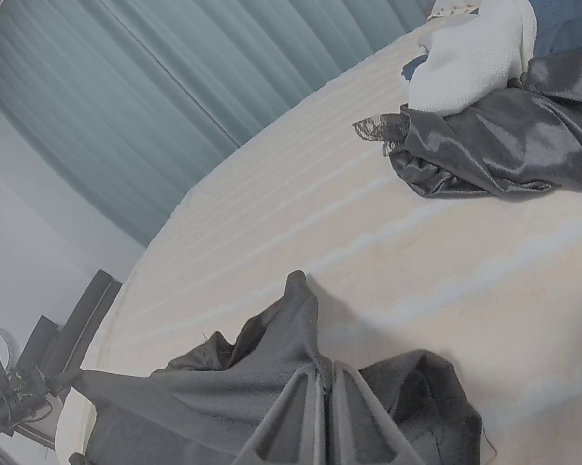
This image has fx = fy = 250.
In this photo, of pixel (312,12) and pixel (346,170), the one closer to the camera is pixel (346,170).
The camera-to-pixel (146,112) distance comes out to 152.3 cm.
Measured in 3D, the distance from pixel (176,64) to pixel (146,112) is 41.1 cm.
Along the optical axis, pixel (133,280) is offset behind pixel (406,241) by 72.9 cm.
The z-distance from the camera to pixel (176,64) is 130.8 cm.
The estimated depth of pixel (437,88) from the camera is 18.5 cm.
